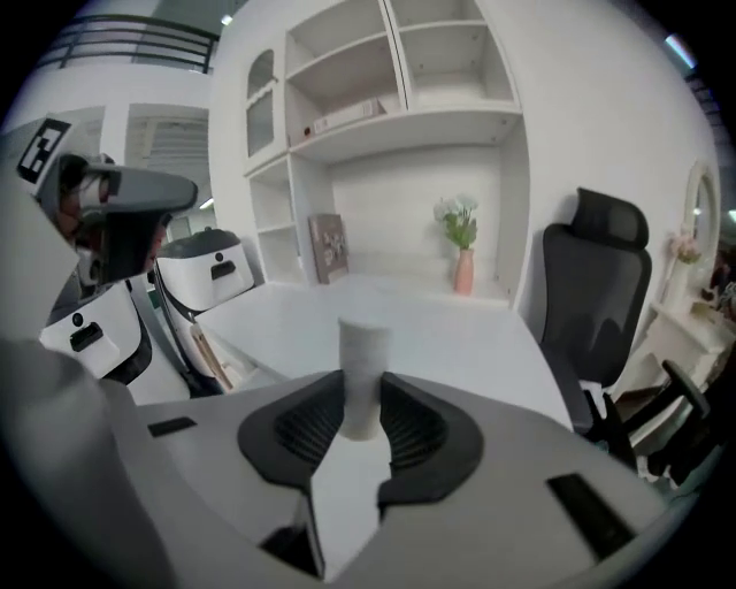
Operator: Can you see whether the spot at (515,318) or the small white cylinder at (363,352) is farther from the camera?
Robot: the spot at (515,318)
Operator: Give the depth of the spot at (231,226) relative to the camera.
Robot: 115.7 centimeters
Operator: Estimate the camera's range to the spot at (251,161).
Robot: 54.1 centimeters
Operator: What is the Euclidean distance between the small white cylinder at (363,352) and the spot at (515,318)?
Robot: 47.5 centimeters
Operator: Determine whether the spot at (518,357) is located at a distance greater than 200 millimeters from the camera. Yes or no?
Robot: yes
